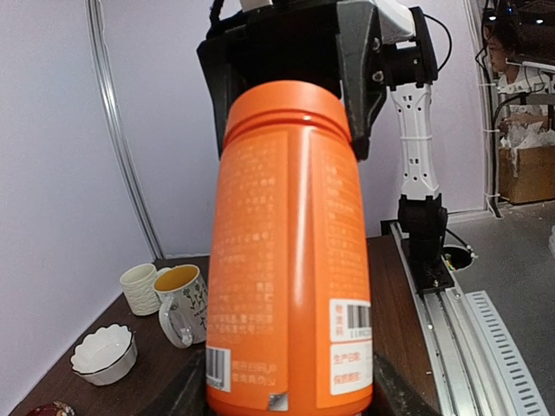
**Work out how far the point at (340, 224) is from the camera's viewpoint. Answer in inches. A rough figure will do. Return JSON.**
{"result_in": 3}

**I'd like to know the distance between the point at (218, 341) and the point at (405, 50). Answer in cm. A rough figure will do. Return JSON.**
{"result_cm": 48}

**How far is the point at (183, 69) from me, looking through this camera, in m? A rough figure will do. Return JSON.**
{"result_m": 0.69}

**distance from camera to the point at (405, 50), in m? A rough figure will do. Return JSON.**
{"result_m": 0.38}

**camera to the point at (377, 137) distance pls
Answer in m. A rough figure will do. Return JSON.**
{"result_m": 0.67}

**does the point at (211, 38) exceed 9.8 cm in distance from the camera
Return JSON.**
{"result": true}

